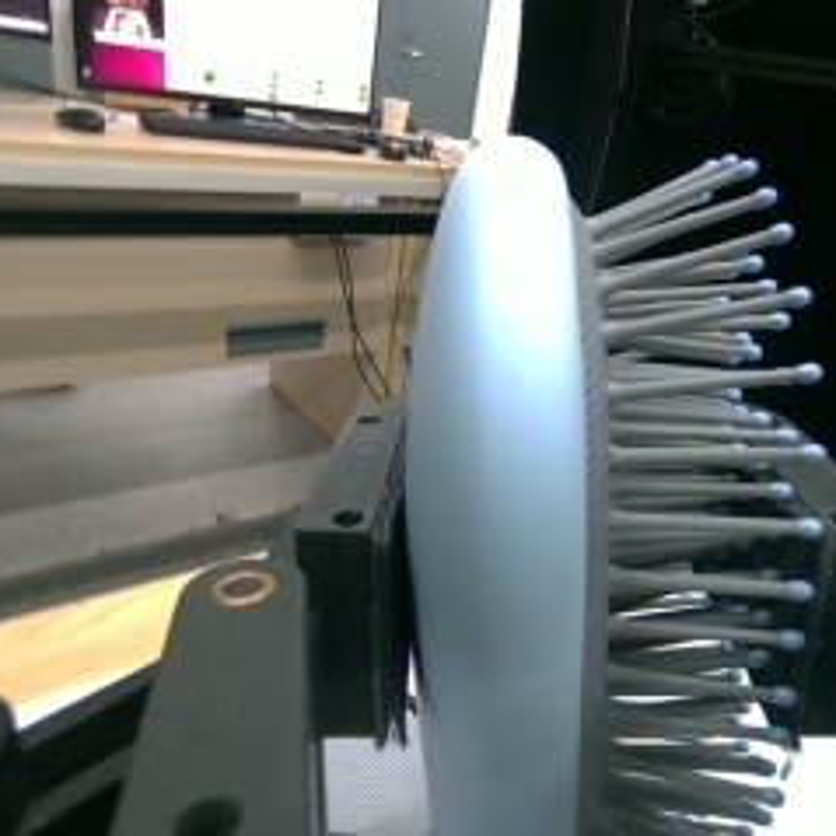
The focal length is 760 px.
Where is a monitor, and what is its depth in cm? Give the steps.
Position in the image: (243, 54)
Edges: (78, 59), (376, 59)
Span in the image = 376 − 78 = 298 px
Physical span ≈ 60.7 cm
Distance from the camera = focal length × physical span ÷ span in the image = 760 × 60.7 ÷ 298 = 154.8 cm
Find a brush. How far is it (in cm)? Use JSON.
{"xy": [666, 739], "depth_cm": 8.4}
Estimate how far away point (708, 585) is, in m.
0.084
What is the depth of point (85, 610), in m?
0.472
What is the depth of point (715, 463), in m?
0.093
